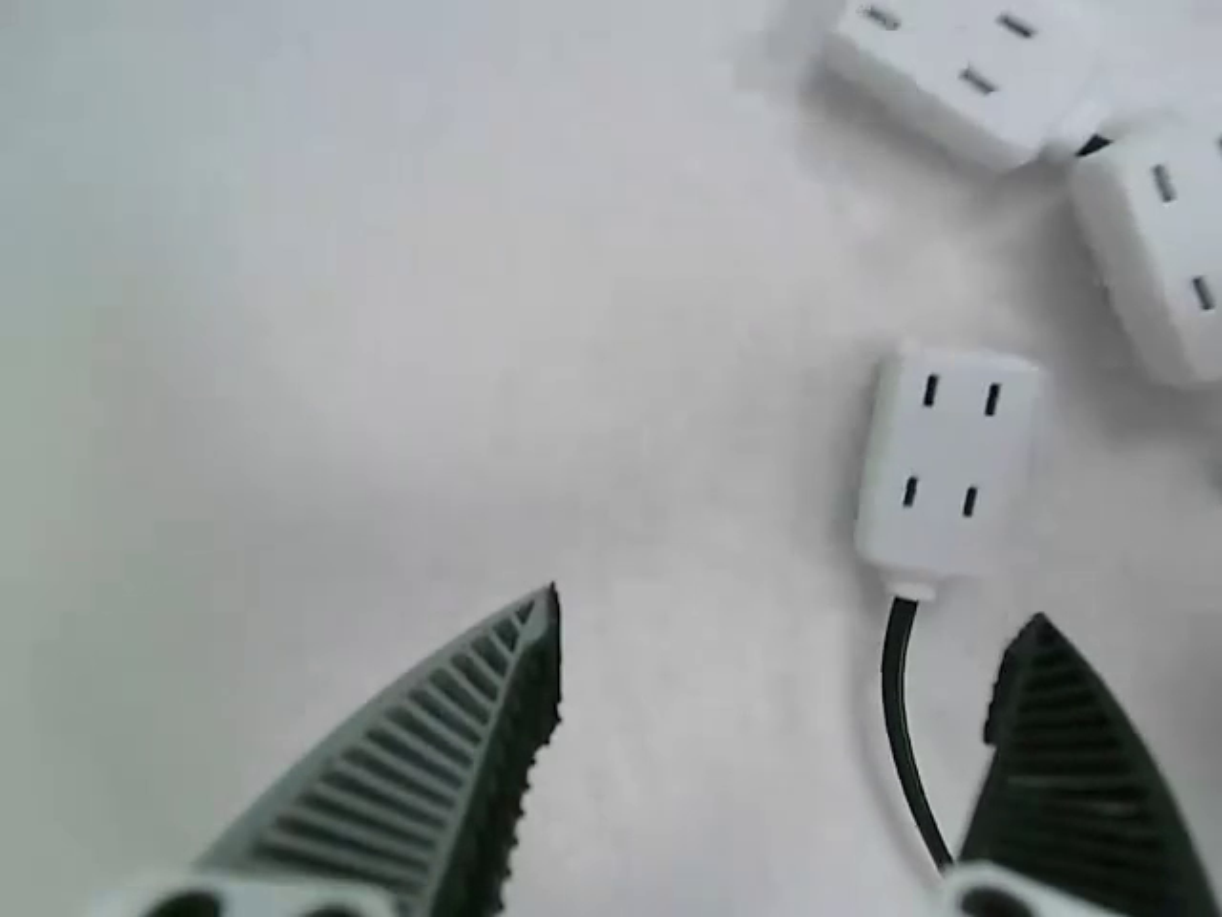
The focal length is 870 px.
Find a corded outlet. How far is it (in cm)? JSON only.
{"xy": [948, 461], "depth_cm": 17.5}
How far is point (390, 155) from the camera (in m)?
0.182
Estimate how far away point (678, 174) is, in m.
0.175
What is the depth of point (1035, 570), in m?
0.181
